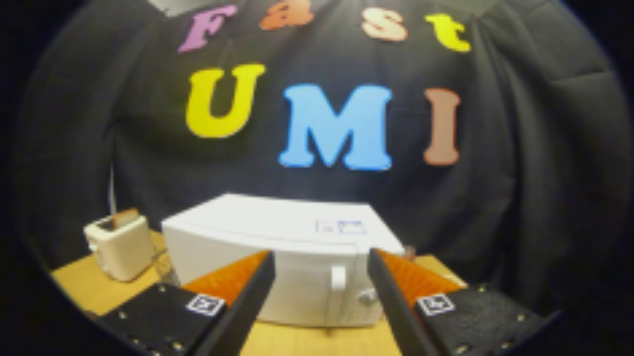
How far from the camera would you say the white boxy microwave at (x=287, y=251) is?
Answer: 282 millimetres
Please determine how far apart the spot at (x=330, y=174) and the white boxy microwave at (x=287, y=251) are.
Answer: 382 millimetres
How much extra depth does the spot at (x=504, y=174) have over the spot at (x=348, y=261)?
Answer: 298 millimetres
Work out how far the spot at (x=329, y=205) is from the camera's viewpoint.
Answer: 537 millimetres
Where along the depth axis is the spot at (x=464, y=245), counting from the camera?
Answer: 618 millimetres
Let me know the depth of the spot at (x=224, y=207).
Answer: 448 millimetres
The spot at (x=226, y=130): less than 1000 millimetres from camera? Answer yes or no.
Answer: Yes
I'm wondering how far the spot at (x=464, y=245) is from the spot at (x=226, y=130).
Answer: 970 millimetres
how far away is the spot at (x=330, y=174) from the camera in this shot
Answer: 632 millimetres
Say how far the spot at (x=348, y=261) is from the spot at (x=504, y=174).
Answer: 742 millimetres
